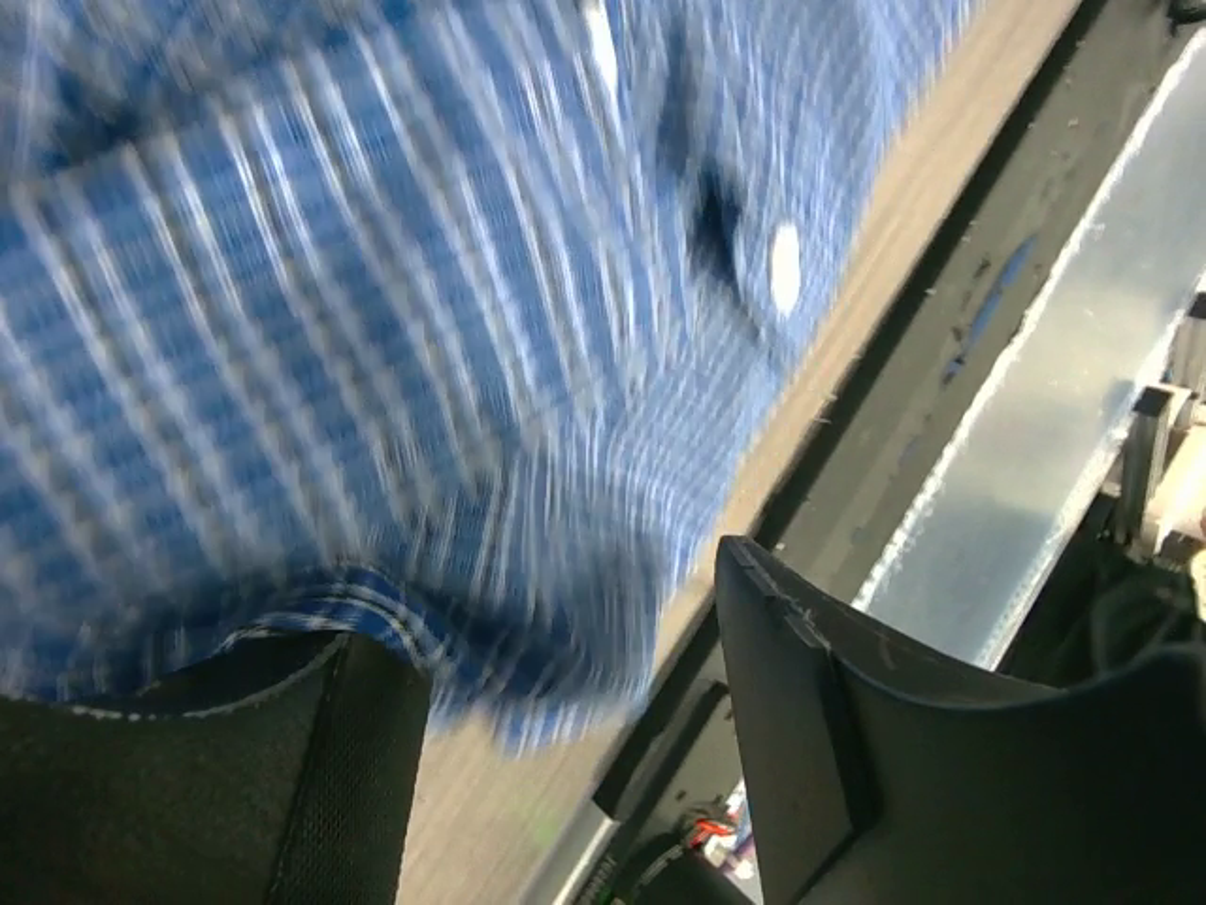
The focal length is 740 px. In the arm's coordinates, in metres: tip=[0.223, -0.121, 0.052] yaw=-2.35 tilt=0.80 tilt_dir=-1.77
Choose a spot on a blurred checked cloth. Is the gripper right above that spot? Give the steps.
Blurred checked cloth: pixel (377, 321)
Spot straight below the gripper: (558, 528)
Gap right in the image ≈ -0.031 m
Gap up in the image ≈ 0.050 m
Image right, in the arm's axes = (cos(yaw), sin(yaw)) = (cos(-2.35), sin(-2.35)) = (-0.703, -0.711)
Image up, in the arm's axes = (-sin(yaw), cos(yaw)) = (0.711, -0.703)
Move = gap right × image right + gap up × image up = -0.031 × (-0.703, -0.711) + 0.050 × (0.711, -0.703) = (0.057, -0.013) m
New position = tip + move = (0.223, -0.121) + (0.057, -0.013) = (0.280, -0.134) m
Length of the move = √(0.057² + (-0.013)²) = 0.058 m
Lined up (within 0.02 m)? 0.058 ≥ 0.02, so no
